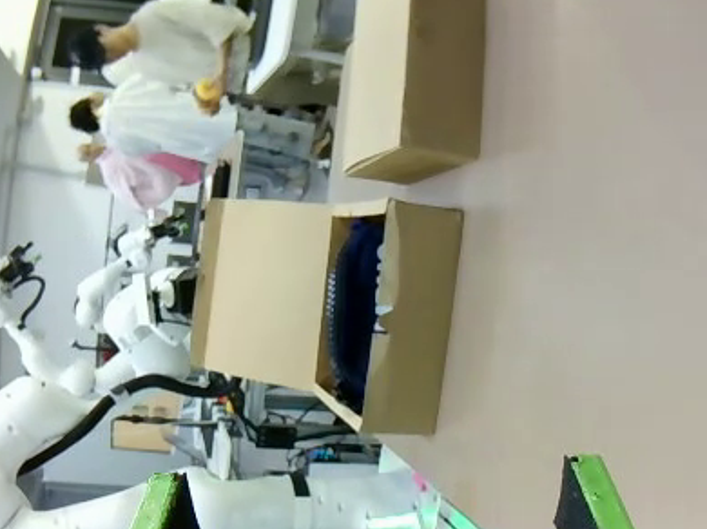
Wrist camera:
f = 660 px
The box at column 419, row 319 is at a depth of 26 inches.
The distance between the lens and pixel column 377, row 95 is 28 inches.
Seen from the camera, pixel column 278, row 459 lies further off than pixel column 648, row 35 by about 86 inches.
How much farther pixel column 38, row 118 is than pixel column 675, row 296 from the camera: 193 inches.
